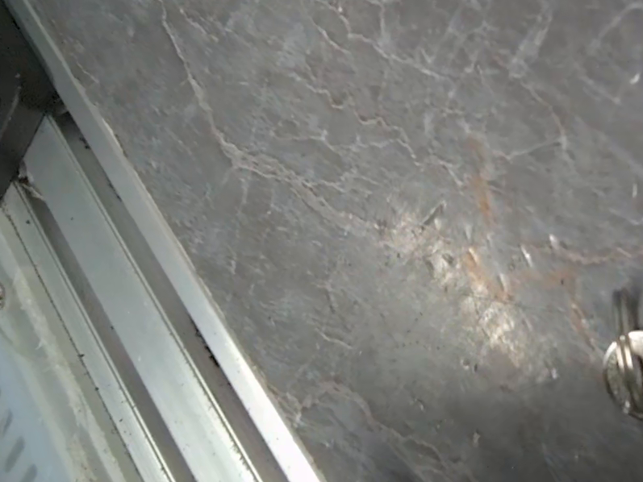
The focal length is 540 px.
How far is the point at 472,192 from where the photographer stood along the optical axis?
11.4 centimetres

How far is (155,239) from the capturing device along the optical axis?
182 mm

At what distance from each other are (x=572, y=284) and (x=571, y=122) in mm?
30

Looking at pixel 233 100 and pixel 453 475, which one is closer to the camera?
pixel 453 475

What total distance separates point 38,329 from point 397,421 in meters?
0.142

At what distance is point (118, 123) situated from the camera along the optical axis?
19.3 centimetres

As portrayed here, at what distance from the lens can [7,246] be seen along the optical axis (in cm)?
22.7

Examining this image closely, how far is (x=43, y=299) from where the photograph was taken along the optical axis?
218 mm

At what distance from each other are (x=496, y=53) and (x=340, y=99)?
41 mm

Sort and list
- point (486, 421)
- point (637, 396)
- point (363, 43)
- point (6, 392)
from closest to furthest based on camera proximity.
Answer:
point (637, 396) < point (486, 421) < point (363, 43) < point (6, 392)

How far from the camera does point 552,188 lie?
0.338ft

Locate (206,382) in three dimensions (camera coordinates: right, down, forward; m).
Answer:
(-0.031, 0.039, 0.170)

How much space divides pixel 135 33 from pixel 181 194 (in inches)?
2.04

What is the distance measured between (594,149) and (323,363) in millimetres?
81

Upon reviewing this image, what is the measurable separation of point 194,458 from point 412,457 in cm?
7.5

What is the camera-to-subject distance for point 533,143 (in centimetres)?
10.6

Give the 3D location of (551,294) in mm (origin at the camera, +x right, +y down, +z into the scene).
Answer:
(47, 10, 103)

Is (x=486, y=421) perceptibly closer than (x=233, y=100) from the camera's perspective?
Yes

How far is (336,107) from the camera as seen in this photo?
0.453ft

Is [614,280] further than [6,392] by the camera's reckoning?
No

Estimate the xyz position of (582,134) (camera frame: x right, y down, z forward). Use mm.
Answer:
(52, -20, 99)

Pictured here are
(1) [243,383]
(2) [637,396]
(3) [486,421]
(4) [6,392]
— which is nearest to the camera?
(2) [637,396]

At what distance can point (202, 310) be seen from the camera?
0.556 feet
